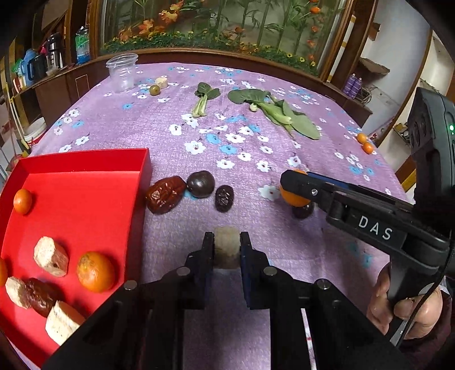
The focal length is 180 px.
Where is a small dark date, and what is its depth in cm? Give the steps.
Location: (224, 198)
Edges: (224, 184), (224, 212)
Span in the image = 212 - 184 = 28 px
True span ≈ 2.7 cm
Distance from the camera = focal length × true span / span in the image = 180 × 2.7 / 28 = 17.4 cm
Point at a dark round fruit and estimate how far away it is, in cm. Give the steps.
Location: (200, 184)
Edges: (199, 171), (203, 198)
Span in the image = √((203 - 199)² + (198 - 171)²) = 27 px
True span ≈ 2.6 cm
Distance from the camera = focal length × true span / span in the image = 180 × 2.6 / 27 = 17.3 cm
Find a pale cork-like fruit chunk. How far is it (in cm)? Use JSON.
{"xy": [227, 247], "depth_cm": 10.7}
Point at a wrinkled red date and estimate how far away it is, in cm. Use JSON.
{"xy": [165, 194], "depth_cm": 14.9}
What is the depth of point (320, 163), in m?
0.257
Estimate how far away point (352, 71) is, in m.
0.929
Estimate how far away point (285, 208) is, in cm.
18.9
